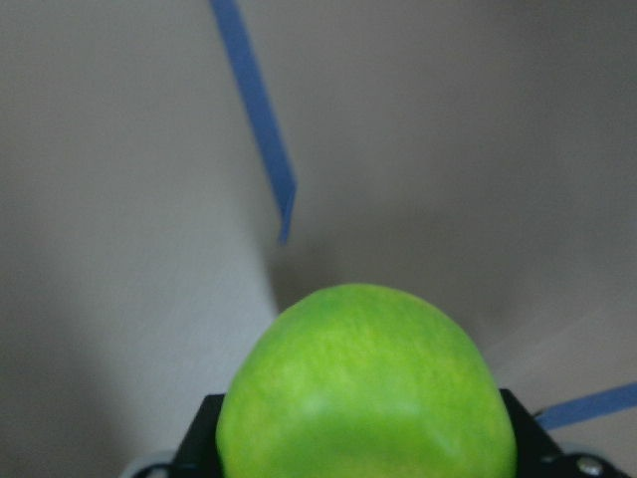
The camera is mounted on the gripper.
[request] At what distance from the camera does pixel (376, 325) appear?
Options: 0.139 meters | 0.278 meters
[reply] 0.139 meters
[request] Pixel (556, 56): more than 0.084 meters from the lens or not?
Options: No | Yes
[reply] Yes
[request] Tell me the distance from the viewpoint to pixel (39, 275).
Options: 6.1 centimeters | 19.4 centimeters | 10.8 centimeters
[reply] 19.4 centimeters
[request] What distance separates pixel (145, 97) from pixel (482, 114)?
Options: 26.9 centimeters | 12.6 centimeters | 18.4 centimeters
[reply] 12.6 centimeters
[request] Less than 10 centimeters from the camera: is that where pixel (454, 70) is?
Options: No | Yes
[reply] No
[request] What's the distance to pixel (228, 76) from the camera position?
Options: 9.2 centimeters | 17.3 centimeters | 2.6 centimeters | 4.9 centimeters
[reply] 17.3 centimeters
